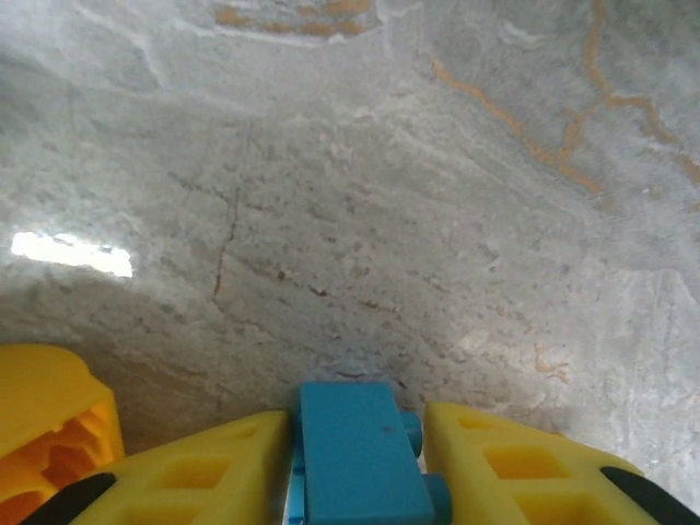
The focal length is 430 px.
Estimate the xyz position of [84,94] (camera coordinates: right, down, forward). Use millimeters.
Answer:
(-39, -25, 62)

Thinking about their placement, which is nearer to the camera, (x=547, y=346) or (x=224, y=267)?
(x=224, y=267)

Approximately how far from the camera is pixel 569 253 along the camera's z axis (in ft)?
0.290

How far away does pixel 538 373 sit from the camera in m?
0.100

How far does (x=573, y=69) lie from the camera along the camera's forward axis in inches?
2.90

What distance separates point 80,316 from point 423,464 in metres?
0.076

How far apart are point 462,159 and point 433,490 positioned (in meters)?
0.057

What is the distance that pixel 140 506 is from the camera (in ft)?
0.188

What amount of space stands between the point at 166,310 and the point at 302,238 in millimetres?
28

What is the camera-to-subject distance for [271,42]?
64 mm

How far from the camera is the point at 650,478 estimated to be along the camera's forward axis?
125mm

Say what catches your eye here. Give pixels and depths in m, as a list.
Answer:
- blue brick (356, 454): 0.070 m
- orange brick (44, 432): 0.059 m
- tabletop (361, 219): 0.077 m

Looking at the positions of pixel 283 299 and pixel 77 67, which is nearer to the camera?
pixel 77 67

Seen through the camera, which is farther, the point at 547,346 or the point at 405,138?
the point at 547,346

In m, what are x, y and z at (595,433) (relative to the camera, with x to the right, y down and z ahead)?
(0.065, 0.045, 0.112)

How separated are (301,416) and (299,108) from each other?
0.177 feet

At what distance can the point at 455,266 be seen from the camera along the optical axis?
85mm

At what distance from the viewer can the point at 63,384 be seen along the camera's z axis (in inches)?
2.59
